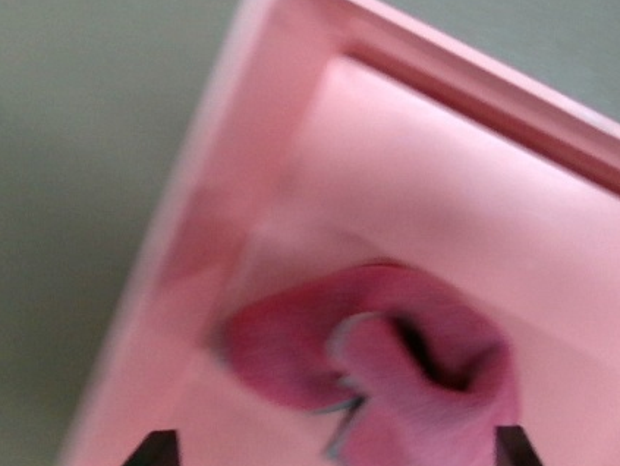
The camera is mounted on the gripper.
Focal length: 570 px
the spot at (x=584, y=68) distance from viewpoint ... 9in.
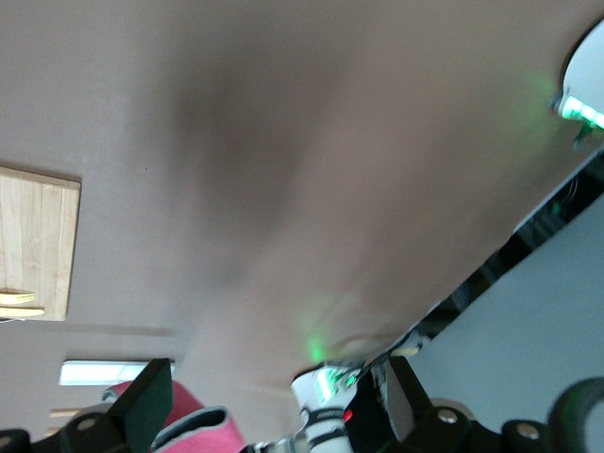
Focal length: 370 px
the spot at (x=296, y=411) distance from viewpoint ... 53in.
